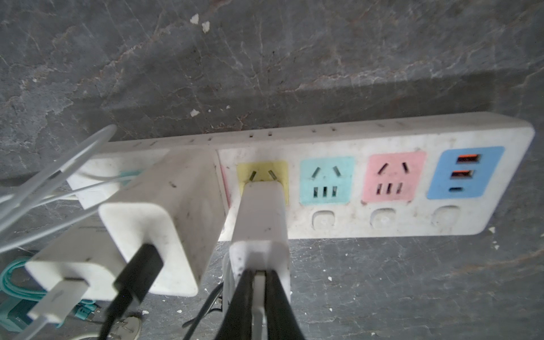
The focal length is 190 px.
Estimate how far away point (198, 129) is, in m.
0.144
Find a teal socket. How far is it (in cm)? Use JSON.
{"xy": [325, 181], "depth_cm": 12.6}
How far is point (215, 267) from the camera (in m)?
0.215
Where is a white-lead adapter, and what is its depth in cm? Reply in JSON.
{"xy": [73, 264], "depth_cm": 8.3}
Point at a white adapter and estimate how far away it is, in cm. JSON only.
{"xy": [261, 212], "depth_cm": 9.8}
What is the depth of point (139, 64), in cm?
12.7
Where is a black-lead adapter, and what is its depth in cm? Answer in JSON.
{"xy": [164, 218], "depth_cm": 7.3}
